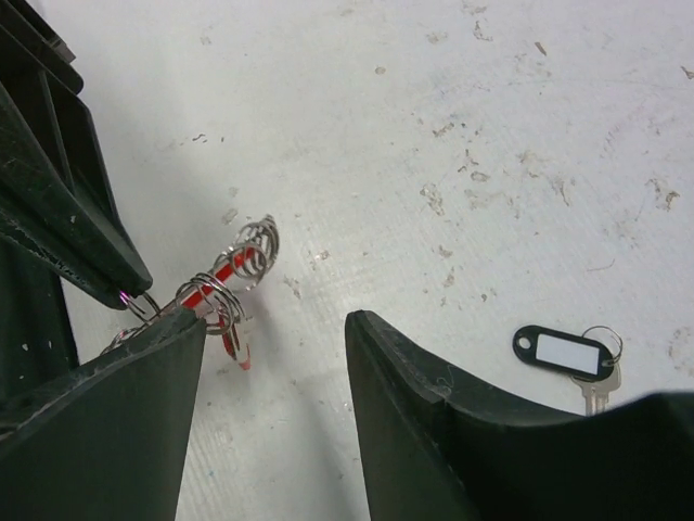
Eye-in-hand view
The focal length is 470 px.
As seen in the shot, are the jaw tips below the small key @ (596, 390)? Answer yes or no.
No.
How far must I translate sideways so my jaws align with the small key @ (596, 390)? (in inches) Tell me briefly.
About 6.5 inches to the right, I think.
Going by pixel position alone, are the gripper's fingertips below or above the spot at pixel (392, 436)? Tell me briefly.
The gripper's fingertips appear above the spot at pixel (392, 436) in the image.
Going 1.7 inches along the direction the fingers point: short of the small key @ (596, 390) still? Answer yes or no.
no
